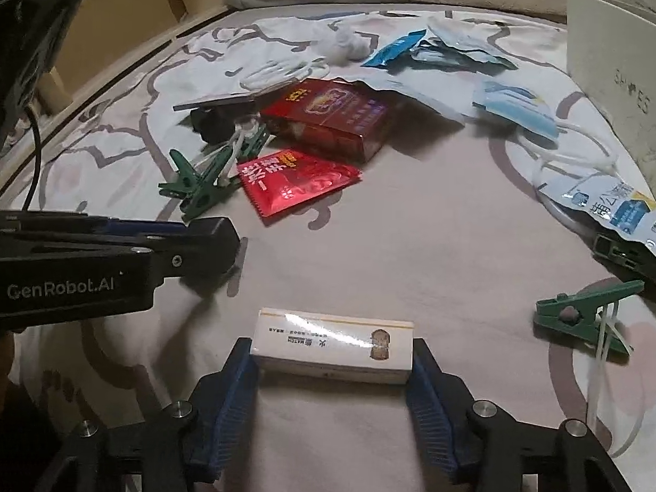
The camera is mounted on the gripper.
The estimate for the length of the small white matchbox is 6 centimetres.
Relative to the camera, the small white matchbox sits at a depth of 11 centimetres.
From where the picture was taken, the bed sheet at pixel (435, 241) is about 15 centimetres away.
Going straight from the small white matchbox at pixel (331, 347) to the bed sheet covers 8 centimetres.
